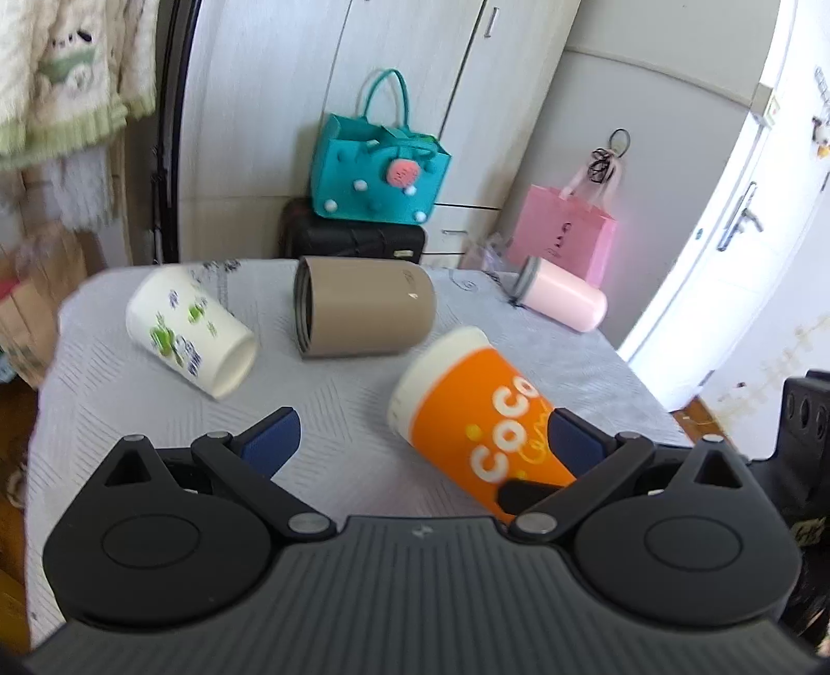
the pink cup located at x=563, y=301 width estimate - 6.0 centimeters.
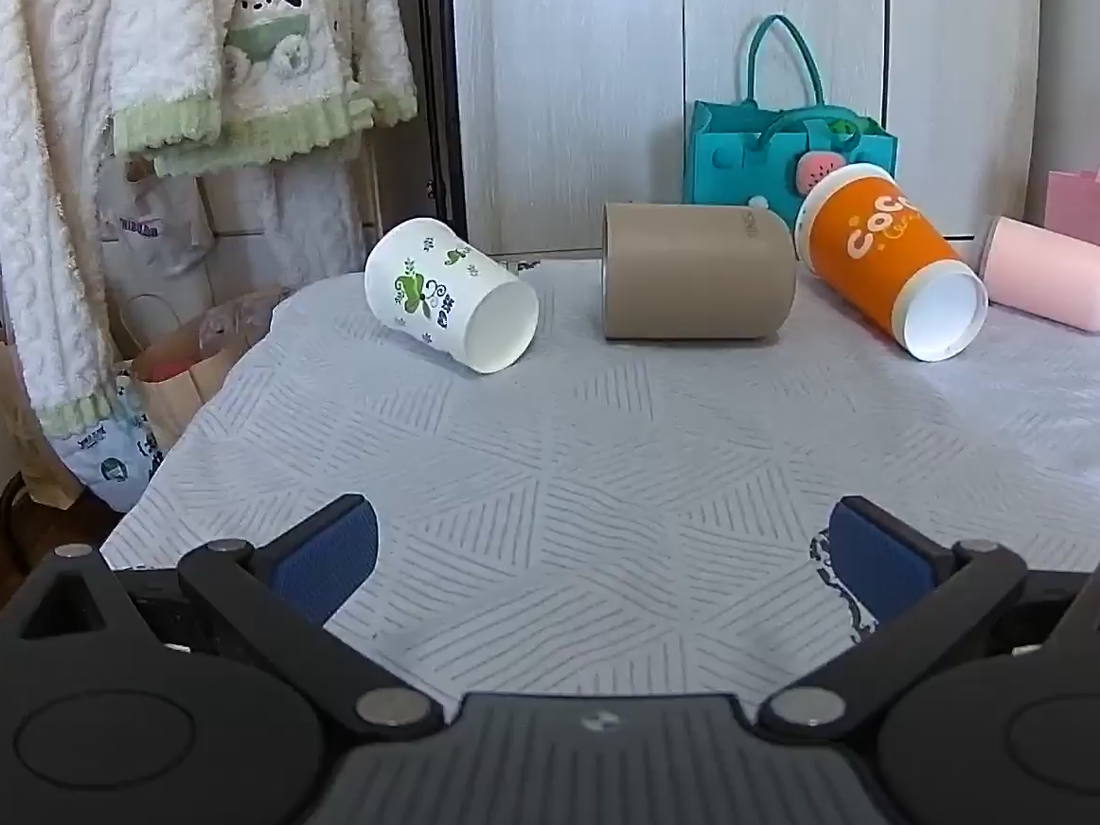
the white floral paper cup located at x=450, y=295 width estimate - 5.8 centimeters.
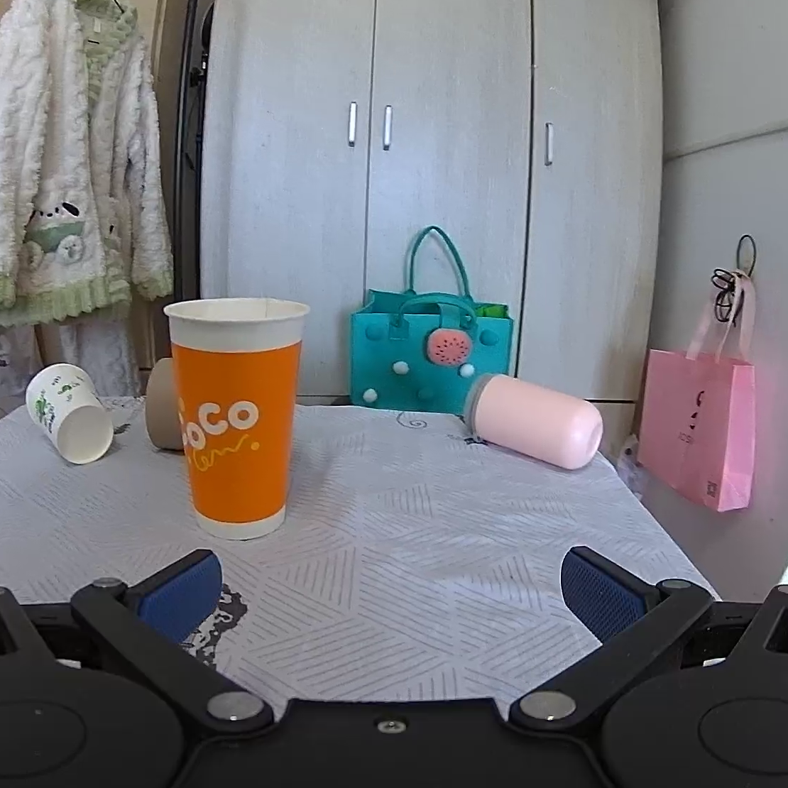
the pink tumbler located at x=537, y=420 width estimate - 6.1 centimeters.
